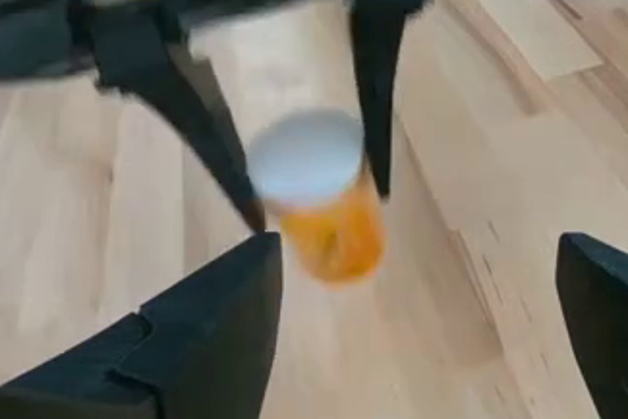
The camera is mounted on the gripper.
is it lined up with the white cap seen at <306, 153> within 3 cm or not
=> no
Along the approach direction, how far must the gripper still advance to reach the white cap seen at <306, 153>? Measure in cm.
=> 11.6 cm
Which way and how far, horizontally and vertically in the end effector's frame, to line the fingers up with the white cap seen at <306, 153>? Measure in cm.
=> left: 3.4 cm, down: 2.6 cm
